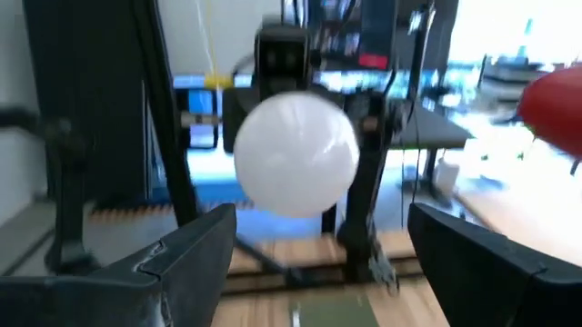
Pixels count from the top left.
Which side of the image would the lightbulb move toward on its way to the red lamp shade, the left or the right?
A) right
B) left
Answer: A
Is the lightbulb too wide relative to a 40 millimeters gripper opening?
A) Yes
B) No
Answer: A
